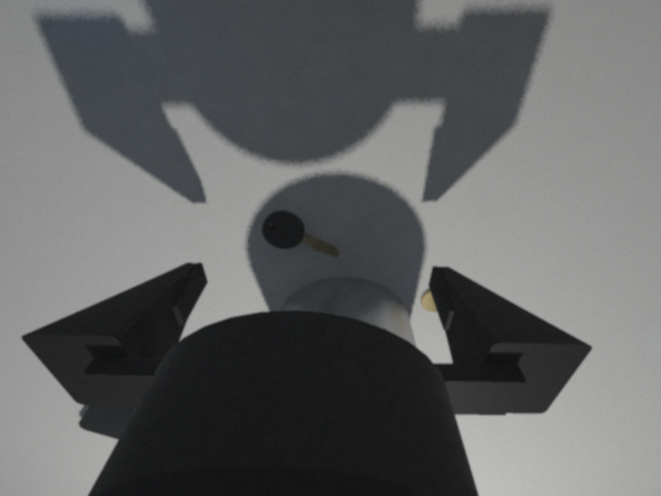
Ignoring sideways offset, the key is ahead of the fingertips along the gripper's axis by 1in.
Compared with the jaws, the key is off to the left.
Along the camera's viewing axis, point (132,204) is 6in out.
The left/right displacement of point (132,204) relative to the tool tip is 4in to the left.
